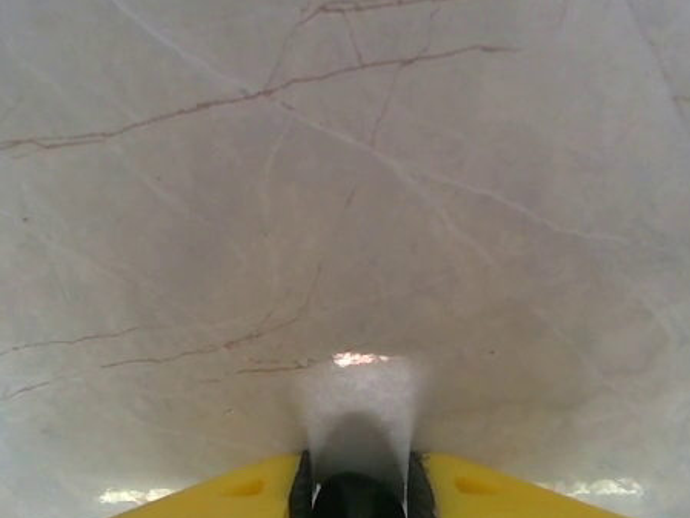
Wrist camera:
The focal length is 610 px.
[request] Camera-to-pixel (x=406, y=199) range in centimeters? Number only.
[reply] 7.2
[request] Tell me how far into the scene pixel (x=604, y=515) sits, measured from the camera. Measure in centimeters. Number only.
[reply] 6.8
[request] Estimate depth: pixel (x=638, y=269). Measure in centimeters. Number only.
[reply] 7.5
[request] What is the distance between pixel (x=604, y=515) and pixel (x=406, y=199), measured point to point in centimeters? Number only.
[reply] 4.3
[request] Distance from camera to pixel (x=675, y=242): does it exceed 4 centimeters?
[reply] Yes
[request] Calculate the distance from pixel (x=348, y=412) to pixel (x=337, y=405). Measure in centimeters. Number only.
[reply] 0.2
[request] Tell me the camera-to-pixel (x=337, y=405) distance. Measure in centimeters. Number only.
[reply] 8.6
